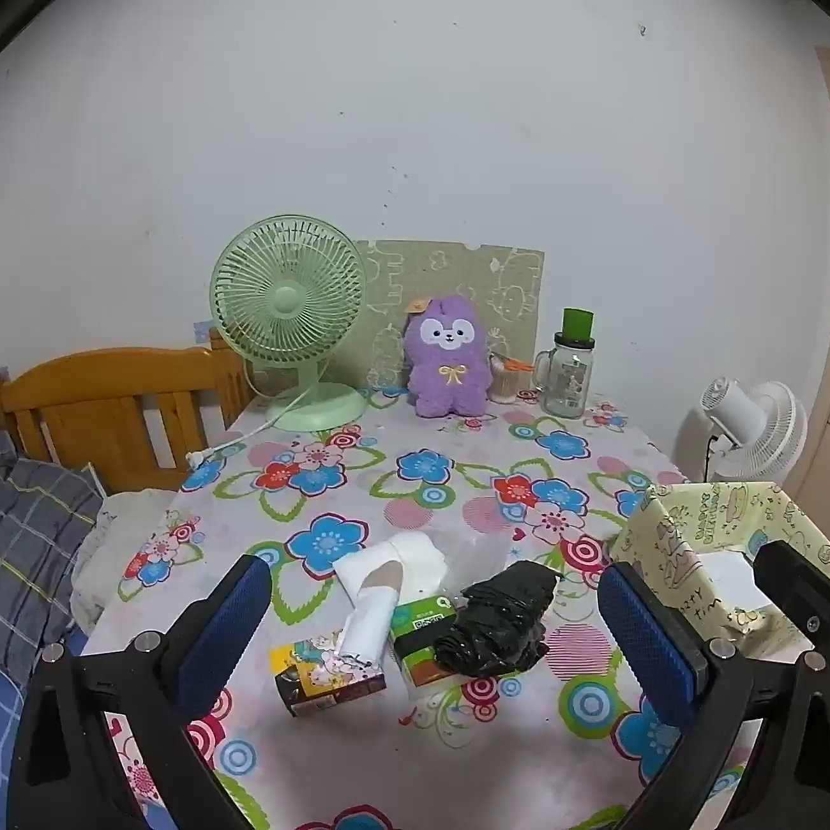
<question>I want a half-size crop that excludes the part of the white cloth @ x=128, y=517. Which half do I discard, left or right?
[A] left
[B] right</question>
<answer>[A]</answer>
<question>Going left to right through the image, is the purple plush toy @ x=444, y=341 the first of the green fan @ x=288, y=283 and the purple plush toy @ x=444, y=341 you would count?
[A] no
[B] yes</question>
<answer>[A]</answer>
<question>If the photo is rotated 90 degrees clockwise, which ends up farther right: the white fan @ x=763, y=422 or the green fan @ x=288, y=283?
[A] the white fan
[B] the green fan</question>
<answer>[B]</answer>
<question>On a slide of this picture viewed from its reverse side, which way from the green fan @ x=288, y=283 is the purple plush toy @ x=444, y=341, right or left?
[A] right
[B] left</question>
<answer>[B]</answer>
